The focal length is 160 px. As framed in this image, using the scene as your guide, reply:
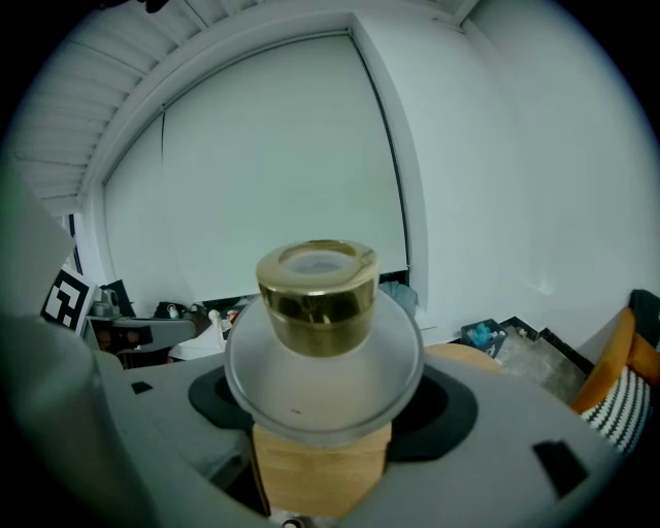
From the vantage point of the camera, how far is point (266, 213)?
2.933ft

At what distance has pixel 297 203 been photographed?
0.871m

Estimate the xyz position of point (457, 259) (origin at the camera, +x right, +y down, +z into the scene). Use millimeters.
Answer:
(672, -39, 698)

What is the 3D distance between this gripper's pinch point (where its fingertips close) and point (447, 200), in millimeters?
863

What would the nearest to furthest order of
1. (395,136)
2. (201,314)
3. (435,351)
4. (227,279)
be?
(435,351) < (395,136) < (227,279) < (201,314)

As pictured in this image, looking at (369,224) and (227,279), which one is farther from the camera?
(227,279)

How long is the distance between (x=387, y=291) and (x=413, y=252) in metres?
0.301

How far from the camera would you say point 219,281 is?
103.4 cm

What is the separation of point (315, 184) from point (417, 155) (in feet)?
1.828

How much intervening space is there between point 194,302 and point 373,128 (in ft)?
6.212

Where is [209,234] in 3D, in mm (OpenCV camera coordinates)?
(-863, -229, 941)

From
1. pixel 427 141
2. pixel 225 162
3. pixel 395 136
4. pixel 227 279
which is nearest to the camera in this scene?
pixel 427 141

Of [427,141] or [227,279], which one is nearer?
[427,141]

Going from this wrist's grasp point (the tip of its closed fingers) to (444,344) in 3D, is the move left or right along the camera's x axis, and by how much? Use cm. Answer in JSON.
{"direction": "right", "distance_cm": 47.3}

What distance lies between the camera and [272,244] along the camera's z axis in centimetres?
94.4

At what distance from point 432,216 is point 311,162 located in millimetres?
714

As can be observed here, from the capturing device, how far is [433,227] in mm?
669

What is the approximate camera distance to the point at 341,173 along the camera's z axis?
814 mm

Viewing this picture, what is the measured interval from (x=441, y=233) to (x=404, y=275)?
416 mm

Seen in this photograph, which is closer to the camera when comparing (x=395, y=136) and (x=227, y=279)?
(x=395, y=136)

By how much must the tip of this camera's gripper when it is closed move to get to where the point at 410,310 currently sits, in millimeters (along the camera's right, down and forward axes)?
(474, 205, 729)

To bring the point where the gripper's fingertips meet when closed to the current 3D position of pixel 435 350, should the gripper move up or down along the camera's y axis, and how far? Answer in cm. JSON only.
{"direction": "down", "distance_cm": 27.7}

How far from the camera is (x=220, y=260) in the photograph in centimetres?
99.1

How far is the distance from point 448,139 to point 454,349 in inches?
38.26

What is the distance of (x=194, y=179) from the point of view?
0.830m

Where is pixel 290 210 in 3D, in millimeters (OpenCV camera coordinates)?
(-241, -332, 884)

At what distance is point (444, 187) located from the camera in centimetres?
61.2
